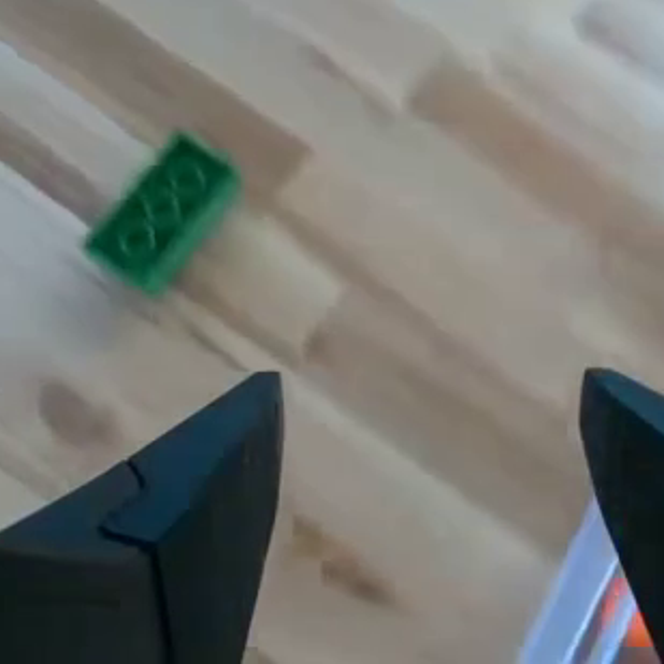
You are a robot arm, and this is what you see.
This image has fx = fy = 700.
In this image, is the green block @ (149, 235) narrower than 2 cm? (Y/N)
N
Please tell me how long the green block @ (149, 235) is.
6 cm
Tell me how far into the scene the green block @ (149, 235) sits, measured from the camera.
28 cm
